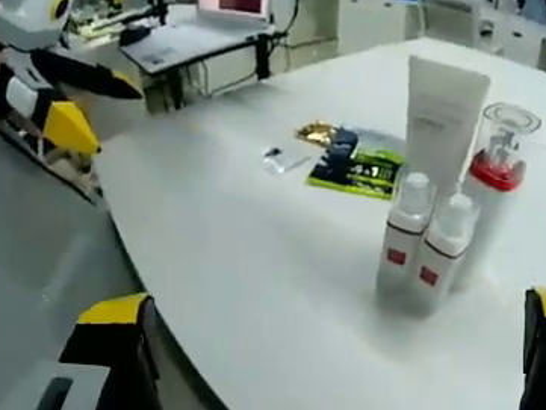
Prompt: Which is farther away in this picture, the spot at (524, 291) or the spot at (469, 20)? Use a full sentence.
Response: Between the spot at (524, 291) and the spot at (469, 20), the object deeper in the scene is the spot at (469, 20).

Prompt: Let me check the distance from the spot at (200, 347) to the spot at (389, 40). Use a full sentence.
Response: The distance separating the spot at (200, 347) and the spot at (389, 40) is roughly 108.7 inches.

Prompt: How far is it from the spot at (271, 9) over to the spot at (215, 159)? Use a full sentence.
Response: Going straight from the spot at (271, 9) to the spot at (215, 159) covers 12.5 inches.

Prompt: Which one is more in the foreground, the spot at (215, 159) or the spot at (200, 347)? Use a full sentence.
Response: Of the two, the spot at (215, 159) and the spot at (200, 347), the one nearest the camera is the spot at (200, 347).

Prompt: Along the viewing direction, how far away is the spot at (389, 40)? Use a full sentence.
Response: In this image, the depth of the spot at (389, 40) is roughly 91.4 inches.

Prompt: Depth to the spot at (271, 9), please. Use a full sentence.
Response: Along the camera's viewing axis, the spot at (271, 9) is 20.9 inches out.

Prompt: In three-dimensional space, how far apart are the spot at (301, 80) and the spot at (469, 20)? Use a full sentence.
Response: A straight line from the spot at (301, 80) to the spot at (469, 20) would be 62.3 inches long.

Prompt: depth from camera for the spot at (301, 80)
Use a full sentence.
Response: From where the picture was taken, the spot at (301, 80) is about 26.9 inches away.

